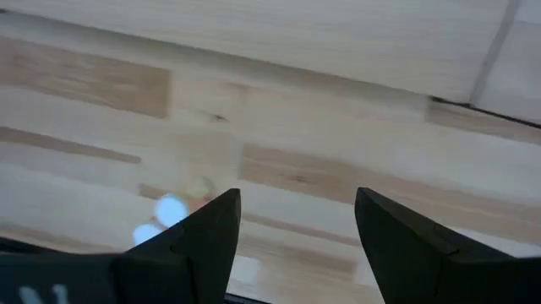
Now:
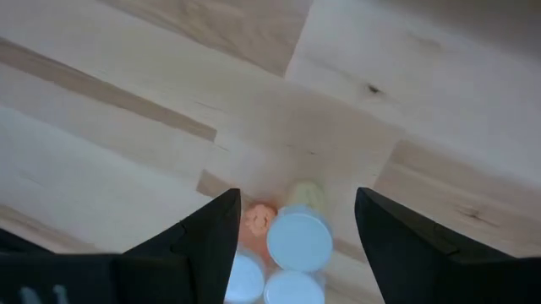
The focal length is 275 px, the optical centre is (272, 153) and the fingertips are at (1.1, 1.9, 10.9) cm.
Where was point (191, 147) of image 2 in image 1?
[128, 170]
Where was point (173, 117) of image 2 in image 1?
[111, 154]
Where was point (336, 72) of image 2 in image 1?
[194, 111]
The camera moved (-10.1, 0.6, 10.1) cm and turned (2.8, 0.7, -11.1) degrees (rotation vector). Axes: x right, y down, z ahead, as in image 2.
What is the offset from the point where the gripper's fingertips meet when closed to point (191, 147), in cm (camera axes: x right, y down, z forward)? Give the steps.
Same point in image 1: (128, 170)
Lens distortion: small
Corrected for the turn = (128, 170) rotated by (-2.8, -0.7, 11.1) degrees = (122, 155)
Disparity in x = 122 − 191 = -69 px
Pixels from centre = 122 − 272 = -150 px
Depth = (focal length × move right − pixels from centre × move ahead) / disparity = (275 × (-10.1) − (-150) × 10.1) / (-69) = (-2777.5 − (-1515)) / (-69) = -1262.5 / (-69) = 18.3 cm
Right of the camera = (x − centre x) × depth / focal length = (191 − 272) × 18.3 / 275 = -5.4 cm
Down from the camera = (y − centre y) × depth / focal length = (147 − 153) × 18.3 / 275 = -0.4 cm
Offset = (right, down, depth) − fingertips = (-5.4, -0.4, 18.3) − (1.1, 1.9, 10.9) = (-6.5, -2.3, 7.4) cm
If I closed now, would that point be between the fingertips? no
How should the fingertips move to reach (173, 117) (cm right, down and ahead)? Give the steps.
Same point in image 1: (111, 154)
Lens distortion: small
Corrected for the turn = (111, 154) rotated by (-2.8, -0.7, 11.1) degrees = (108, 136)
Disparity in x = 108 − 173 = -65 px
Pixels from centre = 108 − 272 = -164 px
Depth = (focal length × move right − pixels from centre × move ahead) / disparity = (275 × (-10.1) − (-164) × 10.1) / (-65) = (-2777.5 − (-1656.4)) / (-65) = -1121.1 / (-65) = 17.2 cm
Right of the camera = (x − centre x) × depth / focal length = (173 − 272) × 17.2 / 275 = -6.2 cm
Down from the camera = (y − centre y) × depth / focal length = (117 − 153) × 17.2 / 275 = -2.3 cm
Offset = (right, down, depth) − fingertips = (-6.2, -2.3, 17.2) − (1.1, 1.9, 10.9) = (-7.3, -4.2, 6.3) cm
If I closed now, would that point be between the fingertips? no
